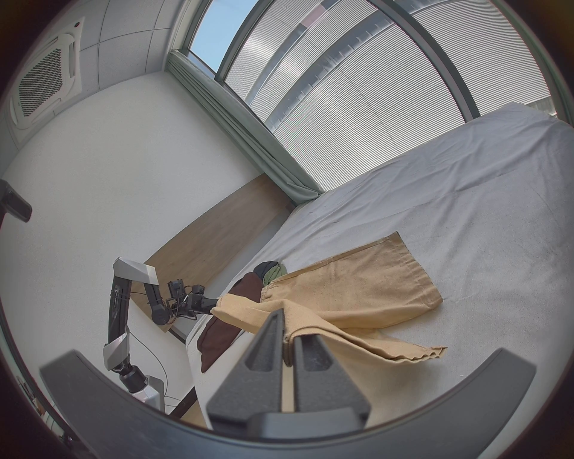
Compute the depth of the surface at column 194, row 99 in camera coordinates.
About 122.0 cm

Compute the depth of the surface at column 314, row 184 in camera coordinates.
About 132.6 cm

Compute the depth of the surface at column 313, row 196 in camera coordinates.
About 132.9 cm

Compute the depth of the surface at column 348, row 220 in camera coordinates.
About 61.6 cm

